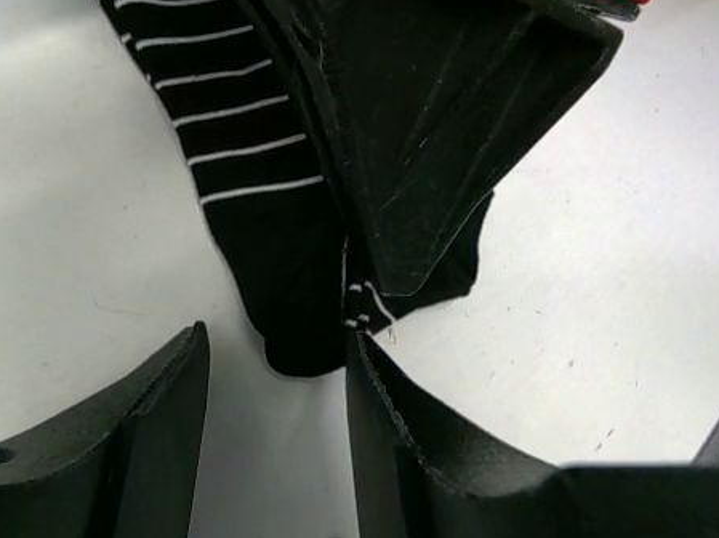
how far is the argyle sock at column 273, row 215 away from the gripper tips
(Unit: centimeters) Distance is 3.9 cm.
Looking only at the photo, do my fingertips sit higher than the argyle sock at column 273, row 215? No.
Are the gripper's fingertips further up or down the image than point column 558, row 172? In the image, the gripper's fingertips appear further down.
